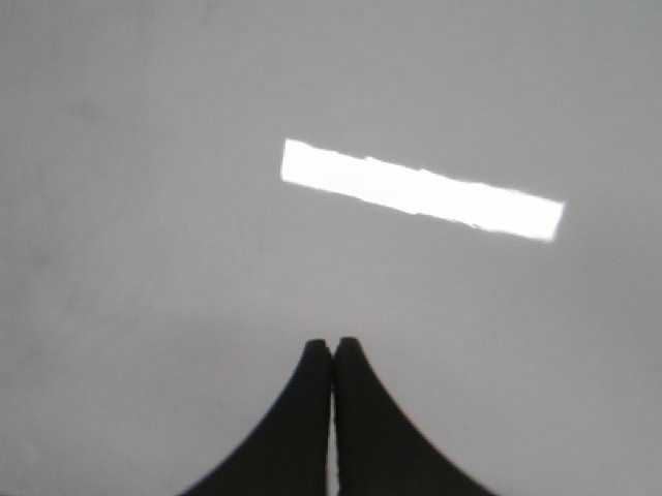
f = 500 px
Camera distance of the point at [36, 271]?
210mm
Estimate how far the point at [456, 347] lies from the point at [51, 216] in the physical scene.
179mm
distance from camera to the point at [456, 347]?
206mm
